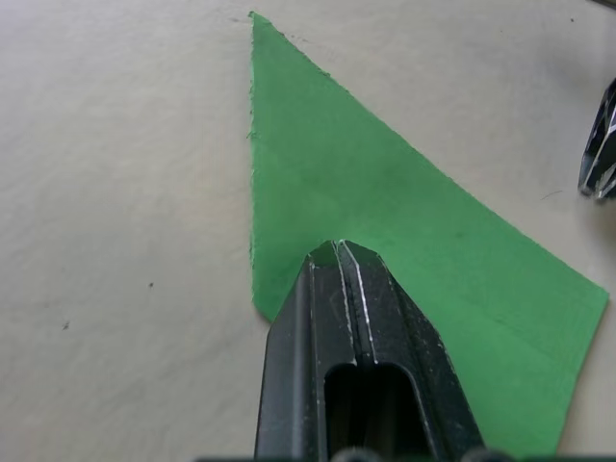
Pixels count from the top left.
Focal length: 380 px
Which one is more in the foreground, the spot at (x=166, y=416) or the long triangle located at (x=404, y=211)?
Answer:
The spot at (x=166, y=416)
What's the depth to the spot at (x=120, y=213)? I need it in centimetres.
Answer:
10.0 cm
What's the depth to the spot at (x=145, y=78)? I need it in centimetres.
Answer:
12.4 cm
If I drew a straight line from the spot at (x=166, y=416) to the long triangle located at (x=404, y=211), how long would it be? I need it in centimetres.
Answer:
8.0 cm
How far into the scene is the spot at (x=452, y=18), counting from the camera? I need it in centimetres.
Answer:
17.3 cm
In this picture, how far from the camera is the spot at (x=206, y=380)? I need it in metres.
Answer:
0.084 m
